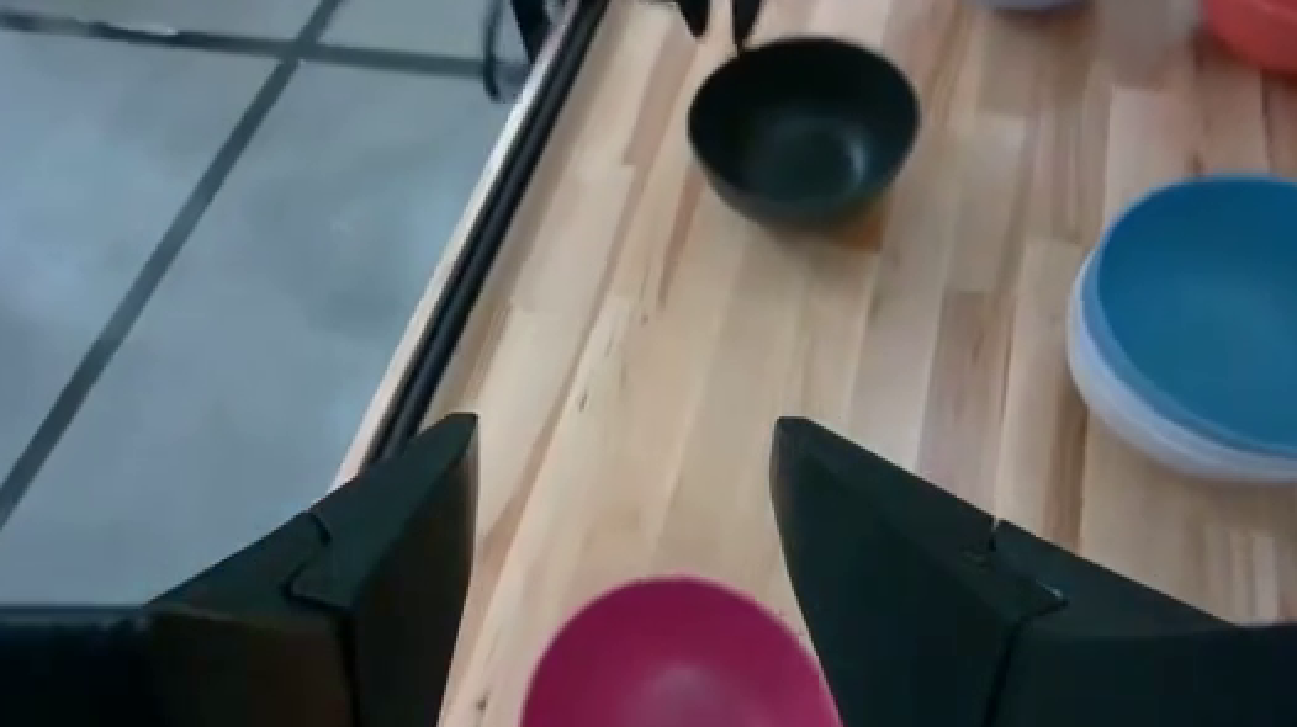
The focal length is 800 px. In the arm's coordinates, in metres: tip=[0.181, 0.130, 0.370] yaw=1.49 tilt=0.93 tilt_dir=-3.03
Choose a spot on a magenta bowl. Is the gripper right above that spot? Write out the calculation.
Magenta bowl: at (679, 669)
Going straight down, the gripper lands at: (759, 719)
Offset right in the picture ≈ -0.038 m
Offset up in the picture ≈ 0.025 m
Picture right, in the arm's axes = (cos(yaw), sin(yaw)) = (cos(1.49), sin(1.49)) = (0.081, 0.997)
Picture up, in the arm's axes = (-sin(yaw), cos(yaw)) = (-0.997, 0.081)
Move = offset right * picture right + offset up * picture up = -0.038 * (0.081, 0.997) + 0.025 * (-0.997, 0.081) = (-0.028, -0.036) m
Goal = tip + move = (0.181, 0.130) + (-0.028, -0.036) = (0.153, 0.094) m
Distance to move = sqrt((-0.028)^2 + (-0.036)^2) = 0.046 m
Lined up (within 0.02 m)? 0.046 >= 0.02, so no
